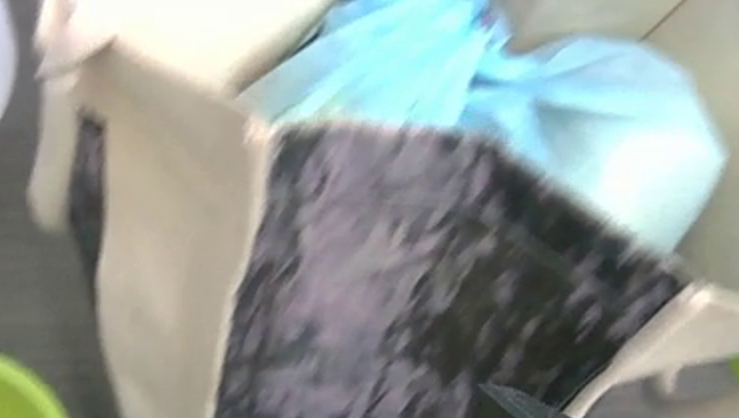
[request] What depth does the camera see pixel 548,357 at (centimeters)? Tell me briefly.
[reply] The distance between the lens and pixel 548,357 is 29.3 cm.
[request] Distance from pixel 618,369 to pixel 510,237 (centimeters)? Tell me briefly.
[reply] The distance from pixel 510,237 to pixel 618,369 is 5.1 cm.
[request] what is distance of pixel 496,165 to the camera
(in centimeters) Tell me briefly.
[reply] Measured from the camera, pixel 496,165 is 26.8 cm away.
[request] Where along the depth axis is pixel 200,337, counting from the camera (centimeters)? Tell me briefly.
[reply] From the viewpoint of this photo, pixel 200,337 is 30.4 cm away.
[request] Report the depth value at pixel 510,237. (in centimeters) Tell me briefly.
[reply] In camera coordinates, pixel 510,237 has a depth of 27.9 cm.
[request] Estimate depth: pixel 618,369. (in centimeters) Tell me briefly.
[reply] The distance from the camera to pixel 618,369 is 27.2 cm.
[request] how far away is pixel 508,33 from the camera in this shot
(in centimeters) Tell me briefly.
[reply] The camera sees pixel 508,33 at a depth of 40.9 cm.
